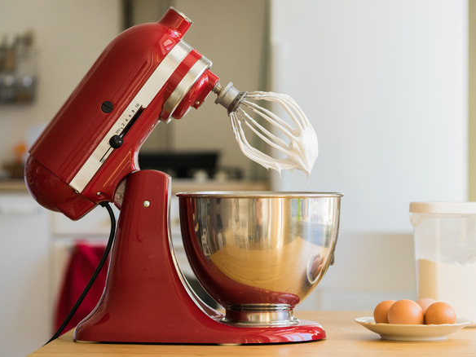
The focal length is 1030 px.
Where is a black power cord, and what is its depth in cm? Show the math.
Pixel: (94, 275)
Edge pixels: (48, 342), (115, 215)
Size in the image = √((115 - 48)² + (342 - 215)²) = 144 px
Actual size ≈ 20.1 cm
Distance = focal length × actual size / size in the image = 1030 × 20.1 / 144 = 143.8 cm
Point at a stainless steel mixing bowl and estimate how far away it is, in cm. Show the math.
Pixel: (260, 249)
Edge pixels: (185, 249), (333, 250)
Size in the image = √((333 - 185)² + (250 - 249)²) = 148 px
Actual size ≈ 19.4 cm
Distance = focal length × actual size / size in the image = 1030 × 19.4 / 148 = 135.0 cm
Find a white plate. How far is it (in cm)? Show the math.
Pixel: (412, 329)
Edge pixels: (354, 320), (470, 323)
Size in the image = √((470 - 354)² + (323 - 320)²) = 116 px
Actual size ≈ 15.2 cm
Distance = focal length × actual size / size in the image = 1030 × 15.2 / 116 = 135.0 cm
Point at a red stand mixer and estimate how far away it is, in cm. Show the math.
Pixel: (143, 204)
Edge pixels: (86, 74), (265, 341)
Size in the image = √((265 - 86)² + (341 - 74)²) = 321 px
Actual size ≈ 43.0 cm
Distance = focal length × actual size / size in the image = 1030 × 43.0 / 321 = 138.0 cm
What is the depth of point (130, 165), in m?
1.407
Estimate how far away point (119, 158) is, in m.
1.399
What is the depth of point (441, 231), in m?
1.518
